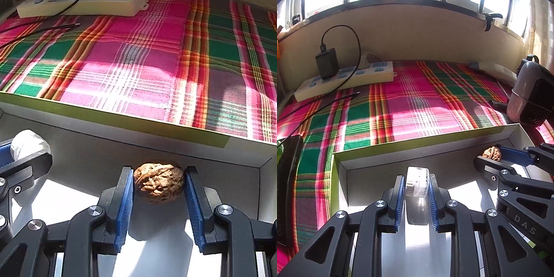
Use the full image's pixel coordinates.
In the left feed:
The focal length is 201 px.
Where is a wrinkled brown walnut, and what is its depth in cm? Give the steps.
Position in the image: (159, 186)
Endpoints: (157, 202), (159, 163)
Span in pixels = sqrt((159 - 157)^2 + (202 - 163)^2) = 39 px
Real span ≈ 2.2 cm
Depth = focal length * real span / span in pixels = 201 * 2.2 / 39 = 11.3 cm
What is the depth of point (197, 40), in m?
0.223
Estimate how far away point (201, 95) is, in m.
0.172
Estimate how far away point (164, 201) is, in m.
0.107
